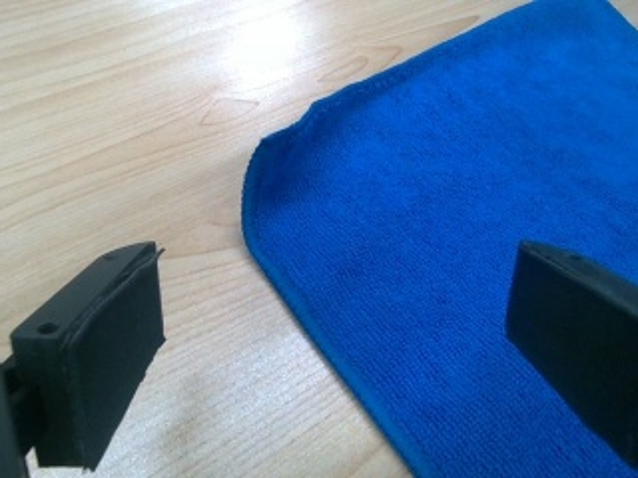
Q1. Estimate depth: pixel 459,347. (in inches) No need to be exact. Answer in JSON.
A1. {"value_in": 6}

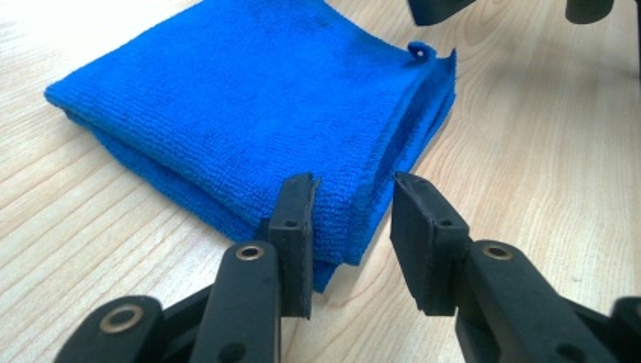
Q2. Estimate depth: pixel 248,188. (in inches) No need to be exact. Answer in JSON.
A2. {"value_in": 4}

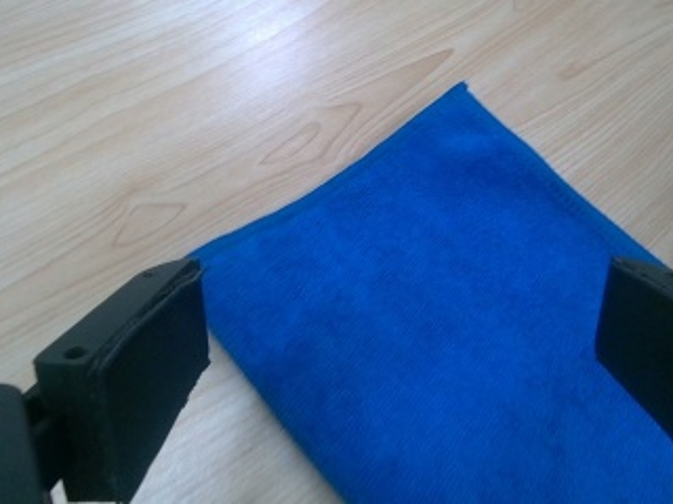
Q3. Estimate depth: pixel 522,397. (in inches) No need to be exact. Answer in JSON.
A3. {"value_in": 6}

